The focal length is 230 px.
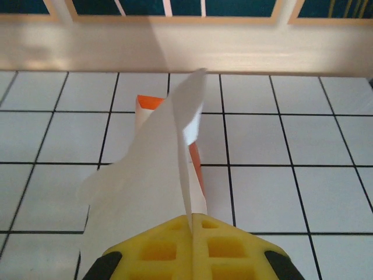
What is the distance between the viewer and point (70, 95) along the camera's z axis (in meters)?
0.421

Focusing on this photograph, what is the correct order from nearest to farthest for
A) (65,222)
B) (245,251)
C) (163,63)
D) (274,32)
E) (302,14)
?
(245,251)
(65,222)
(302,14)
(274,32)
(163,63)

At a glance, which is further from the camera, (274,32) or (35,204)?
(274,32)

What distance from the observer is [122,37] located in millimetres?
395

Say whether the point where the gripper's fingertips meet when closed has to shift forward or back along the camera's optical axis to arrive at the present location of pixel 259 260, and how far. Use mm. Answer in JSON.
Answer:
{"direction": "back", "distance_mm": 35}

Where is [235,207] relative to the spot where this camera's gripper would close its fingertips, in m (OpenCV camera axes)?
(0.067, 0.057, 0.230)

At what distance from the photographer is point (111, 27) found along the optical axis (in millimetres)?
380

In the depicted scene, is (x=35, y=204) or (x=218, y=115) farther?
(x=218, y=115)

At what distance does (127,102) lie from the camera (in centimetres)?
41.5

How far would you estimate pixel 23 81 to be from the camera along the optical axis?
438 millimetres

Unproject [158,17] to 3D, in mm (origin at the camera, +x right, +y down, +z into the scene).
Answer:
(-45, -200, 366)

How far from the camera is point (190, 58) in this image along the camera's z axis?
0.432 m

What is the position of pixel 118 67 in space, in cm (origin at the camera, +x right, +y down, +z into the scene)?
(-13.2, -14.7, 44.9)

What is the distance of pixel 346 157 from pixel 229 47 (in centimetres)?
27.0

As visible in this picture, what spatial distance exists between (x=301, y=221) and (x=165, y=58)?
353mm

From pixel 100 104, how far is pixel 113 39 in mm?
115

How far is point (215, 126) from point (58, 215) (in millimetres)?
270

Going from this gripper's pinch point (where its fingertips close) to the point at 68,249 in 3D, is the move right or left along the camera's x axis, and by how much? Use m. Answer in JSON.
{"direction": "left", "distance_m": 0.153}

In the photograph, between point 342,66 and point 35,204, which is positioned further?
point 342,66

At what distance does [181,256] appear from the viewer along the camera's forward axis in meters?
0.061

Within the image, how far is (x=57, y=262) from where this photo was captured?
28.4 cm

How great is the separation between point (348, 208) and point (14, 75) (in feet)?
2.033

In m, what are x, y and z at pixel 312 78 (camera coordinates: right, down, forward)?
(0.252, -0.127, 0.455)

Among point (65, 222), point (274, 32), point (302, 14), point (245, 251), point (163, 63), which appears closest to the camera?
point (245, 251)

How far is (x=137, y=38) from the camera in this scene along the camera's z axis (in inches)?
15.61

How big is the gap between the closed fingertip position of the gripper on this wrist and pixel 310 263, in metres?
0.276

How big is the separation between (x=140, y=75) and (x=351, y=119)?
398 millimetres
